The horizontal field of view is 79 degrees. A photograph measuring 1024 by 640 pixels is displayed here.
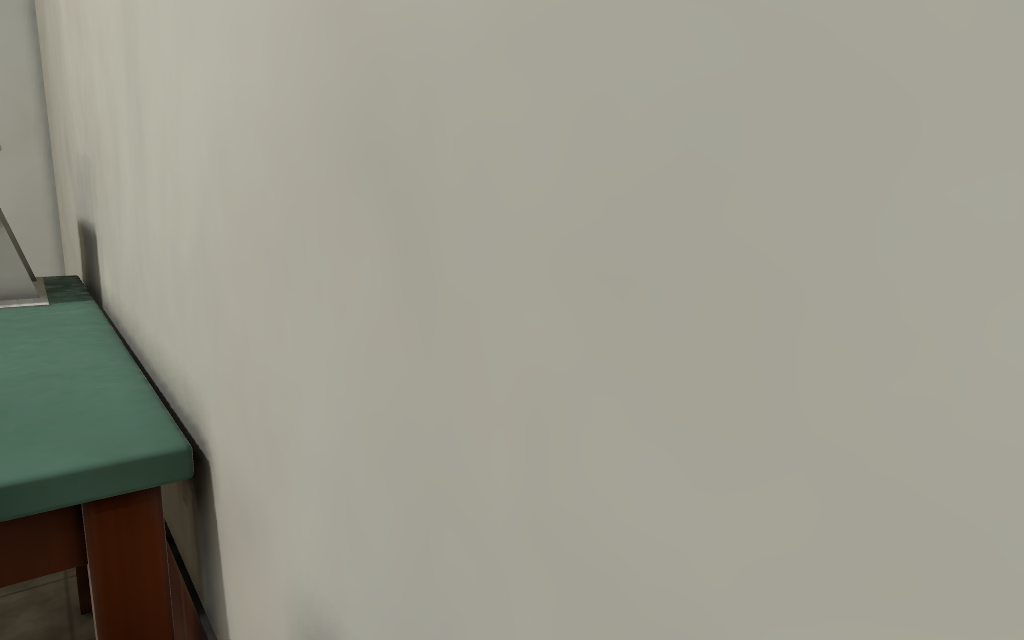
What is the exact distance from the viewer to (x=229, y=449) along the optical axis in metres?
0.413

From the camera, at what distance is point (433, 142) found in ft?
0.570

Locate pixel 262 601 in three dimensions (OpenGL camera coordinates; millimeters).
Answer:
(-152, -172, -382)

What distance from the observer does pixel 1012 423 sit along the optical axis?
75mm

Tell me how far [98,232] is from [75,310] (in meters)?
0.133

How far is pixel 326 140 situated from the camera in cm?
23.3

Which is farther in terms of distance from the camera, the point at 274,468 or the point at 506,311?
the point at 274,468

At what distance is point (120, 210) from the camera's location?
2.470 feet

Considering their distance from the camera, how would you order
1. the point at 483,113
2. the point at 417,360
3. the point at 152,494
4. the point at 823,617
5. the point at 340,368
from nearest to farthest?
the point at 823,617
the point at 483,113
the point at 417,360
the point at 340,368
the point at 152,494

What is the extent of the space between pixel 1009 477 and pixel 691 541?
0.173ft

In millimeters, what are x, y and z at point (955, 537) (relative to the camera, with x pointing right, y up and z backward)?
(58, -28, -81)

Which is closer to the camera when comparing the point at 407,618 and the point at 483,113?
the point at 483,113

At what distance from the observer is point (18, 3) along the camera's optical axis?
1.971m

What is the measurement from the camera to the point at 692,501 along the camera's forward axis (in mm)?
115

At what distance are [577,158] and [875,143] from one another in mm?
58

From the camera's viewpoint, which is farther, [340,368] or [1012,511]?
[340,368]

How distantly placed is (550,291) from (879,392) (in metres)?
0.070

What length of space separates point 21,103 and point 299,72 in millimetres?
2389

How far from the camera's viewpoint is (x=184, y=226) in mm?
458

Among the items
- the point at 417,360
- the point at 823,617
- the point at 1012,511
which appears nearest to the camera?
the point at 1012,511

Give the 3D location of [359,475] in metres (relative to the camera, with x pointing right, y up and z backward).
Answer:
(-0.058, -0.060, -0.240)

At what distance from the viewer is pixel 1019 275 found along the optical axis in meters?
0.073

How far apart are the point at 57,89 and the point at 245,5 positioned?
5.243 ft
